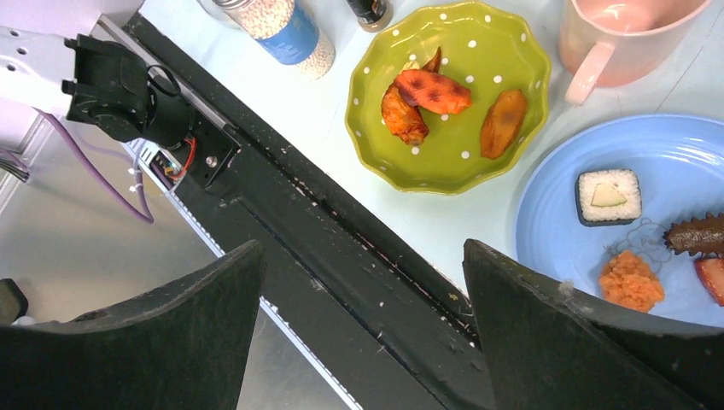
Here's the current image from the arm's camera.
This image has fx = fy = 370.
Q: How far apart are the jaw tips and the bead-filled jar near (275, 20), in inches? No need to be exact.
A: 11 in.
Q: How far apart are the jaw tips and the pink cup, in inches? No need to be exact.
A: 9 in.
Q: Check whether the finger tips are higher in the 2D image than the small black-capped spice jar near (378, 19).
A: No.
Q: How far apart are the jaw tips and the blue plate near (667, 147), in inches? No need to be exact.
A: 11 in.
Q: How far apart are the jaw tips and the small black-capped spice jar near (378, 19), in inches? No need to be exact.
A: 13 in.
